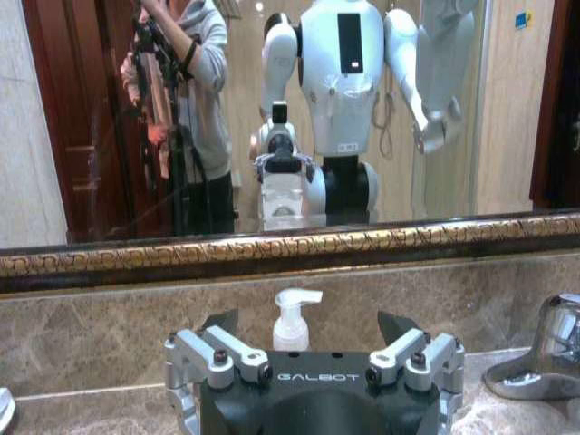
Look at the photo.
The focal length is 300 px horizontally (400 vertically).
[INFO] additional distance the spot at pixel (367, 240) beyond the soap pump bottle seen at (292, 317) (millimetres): 52
